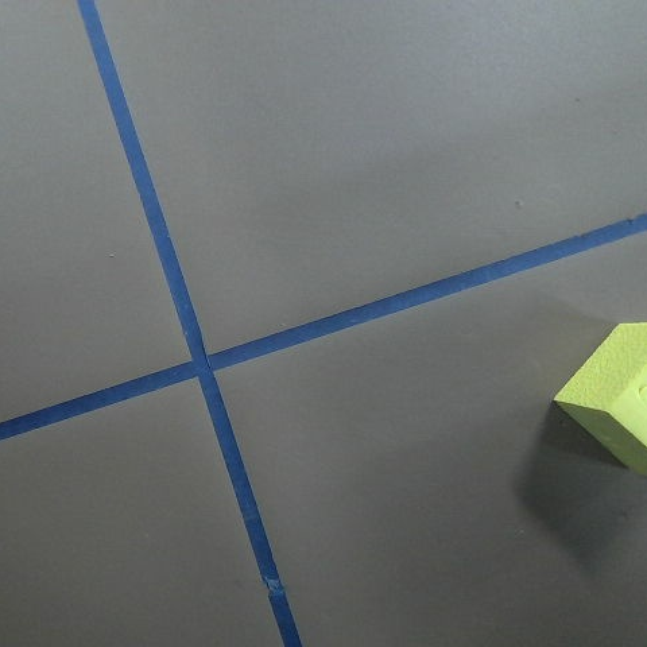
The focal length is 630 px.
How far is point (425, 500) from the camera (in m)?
0.364
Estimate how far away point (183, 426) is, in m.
0.366
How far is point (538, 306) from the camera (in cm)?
36.6
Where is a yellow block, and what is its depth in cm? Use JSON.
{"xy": [626, 394], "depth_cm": 30.6}
